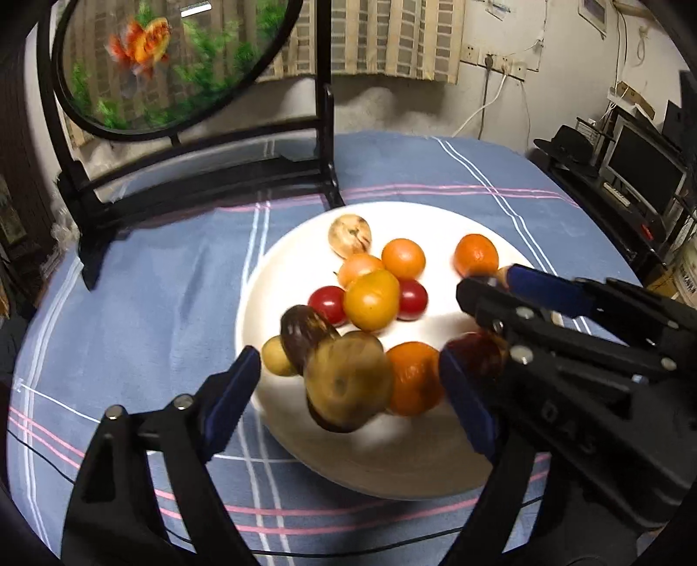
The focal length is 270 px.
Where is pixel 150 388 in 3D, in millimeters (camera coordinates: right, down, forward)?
(-158, 89, 156)

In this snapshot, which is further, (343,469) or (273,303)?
(273,303)

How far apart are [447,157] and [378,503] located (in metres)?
0.45

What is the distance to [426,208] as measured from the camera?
261 mm

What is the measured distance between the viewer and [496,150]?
0.43 meters

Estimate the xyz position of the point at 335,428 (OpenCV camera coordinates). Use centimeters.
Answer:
(-0.7, 8.9, 13.8)

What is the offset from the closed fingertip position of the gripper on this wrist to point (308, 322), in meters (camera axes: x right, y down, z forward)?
(-0.022, -0.009, 0.017)

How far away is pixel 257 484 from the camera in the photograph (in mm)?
124

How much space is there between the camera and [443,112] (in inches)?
32.44

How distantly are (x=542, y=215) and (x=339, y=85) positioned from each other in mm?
763

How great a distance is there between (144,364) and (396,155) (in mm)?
421

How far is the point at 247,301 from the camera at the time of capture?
0.18 meters

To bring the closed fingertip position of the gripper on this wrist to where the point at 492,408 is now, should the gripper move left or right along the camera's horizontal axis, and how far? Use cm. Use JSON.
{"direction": "right", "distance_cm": 4.2}

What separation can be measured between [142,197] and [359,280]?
29.7 cm

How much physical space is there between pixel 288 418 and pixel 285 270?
0.12m

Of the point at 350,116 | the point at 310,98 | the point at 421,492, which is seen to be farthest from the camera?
the point at 350,116

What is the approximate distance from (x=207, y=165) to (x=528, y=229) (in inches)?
19.56

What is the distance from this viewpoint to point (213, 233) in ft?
0.90

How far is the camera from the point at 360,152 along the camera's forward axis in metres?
0.39

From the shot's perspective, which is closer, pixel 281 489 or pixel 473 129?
pixel 281 489

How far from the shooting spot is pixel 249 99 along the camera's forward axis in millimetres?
709

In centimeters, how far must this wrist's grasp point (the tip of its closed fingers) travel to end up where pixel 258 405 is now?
6.3

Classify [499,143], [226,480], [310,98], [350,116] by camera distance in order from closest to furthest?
[226,480] → [310,98] → [350,116] → [499,143]

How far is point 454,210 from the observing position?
294 mm

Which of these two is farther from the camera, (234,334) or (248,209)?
(248,209)

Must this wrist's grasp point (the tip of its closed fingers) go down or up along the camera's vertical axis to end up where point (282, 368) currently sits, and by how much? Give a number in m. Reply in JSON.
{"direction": "down", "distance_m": 0.023}

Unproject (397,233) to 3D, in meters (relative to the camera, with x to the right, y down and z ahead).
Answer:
(0.049, -0.042, 0.258)
